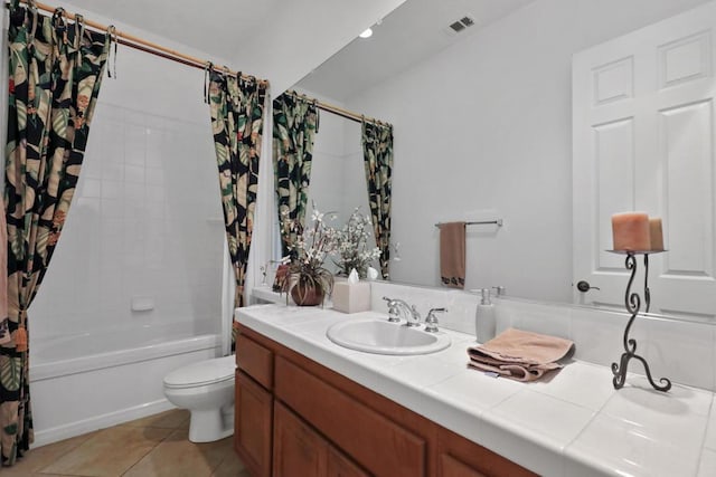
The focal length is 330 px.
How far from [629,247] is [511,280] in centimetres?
39

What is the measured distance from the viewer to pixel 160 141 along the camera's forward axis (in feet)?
9.29

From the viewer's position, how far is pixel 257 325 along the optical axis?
1.45 m

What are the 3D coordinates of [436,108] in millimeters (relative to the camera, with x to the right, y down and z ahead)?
(340, -559, 1401)

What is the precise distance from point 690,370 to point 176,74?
3.65 meters

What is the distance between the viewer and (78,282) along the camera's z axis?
2.53 metres

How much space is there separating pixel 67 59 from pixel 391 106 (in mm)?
1747

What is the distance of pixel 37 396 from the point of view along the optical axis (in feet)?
6.00

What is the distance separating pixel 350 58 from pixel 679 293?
1.73 m

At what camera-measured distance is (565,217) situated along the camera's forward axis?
1.01 metres

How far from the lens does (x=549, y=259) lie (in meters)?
1.05

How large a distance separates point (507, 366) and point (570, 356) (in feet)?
0.88

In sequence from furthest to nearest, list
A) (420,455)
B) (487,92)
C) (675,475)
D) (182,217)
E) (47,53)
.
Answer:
(182,217)
(47,53)
(487,92)
(420,455)
(675,475)

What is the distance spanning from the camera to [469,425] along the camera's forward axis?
0.66 m

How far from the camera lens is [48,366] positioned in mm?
1849

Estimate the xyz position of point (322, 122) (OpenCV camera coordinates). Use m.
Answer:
(-0.22, -0.73, 2.04)

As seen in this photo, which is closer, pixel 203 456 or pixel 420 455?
pixel 420 455

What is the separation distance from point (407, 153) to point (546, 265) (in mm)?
772

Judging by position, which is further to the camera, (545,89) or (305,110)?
(305,110)

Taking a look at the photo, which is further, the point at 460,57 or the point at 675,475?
the point at 460,57

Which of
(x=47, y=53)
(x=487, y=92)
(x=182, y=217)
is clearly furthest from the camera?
(x=182, y=217)

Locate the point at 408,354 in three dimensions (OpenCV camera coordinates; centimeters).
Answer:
(15, 35, 98)

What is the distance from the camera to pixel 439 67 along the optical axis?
1378 mm
